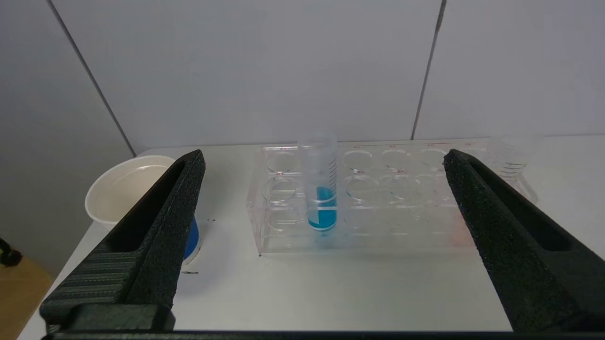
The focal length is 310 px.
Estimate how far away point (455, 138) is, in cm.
42.8
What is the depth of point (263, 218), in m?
0.31
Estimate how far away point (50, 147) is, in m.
0.47
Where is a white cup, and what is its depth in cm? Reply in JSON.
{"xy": [123, 184], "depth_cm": 28.7}
